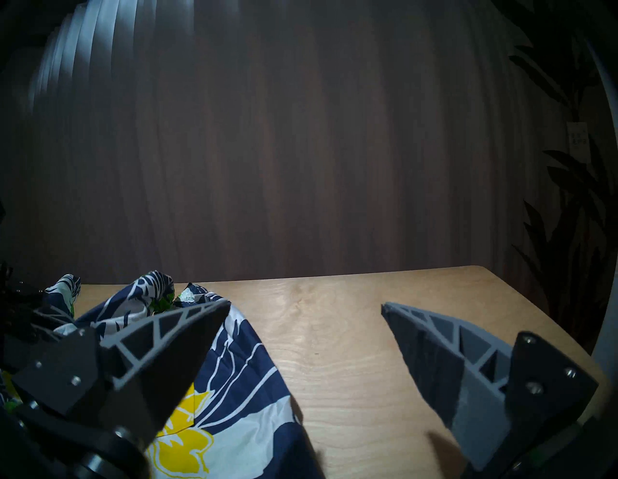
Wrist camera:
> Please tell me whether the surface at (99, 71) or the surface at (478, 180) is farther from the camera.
the surface at (99, 71)
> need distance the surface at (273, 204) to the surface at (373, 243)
about 456 mm
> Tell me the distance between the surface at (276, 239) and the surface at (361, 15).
about 982 mm
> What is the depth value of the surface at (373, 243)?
about 963 mm
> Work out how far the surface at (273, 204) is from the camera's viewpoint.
about 1022 mm
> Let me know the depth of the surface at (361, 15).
about 767 mm
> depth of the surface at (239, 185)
about 1027 mm
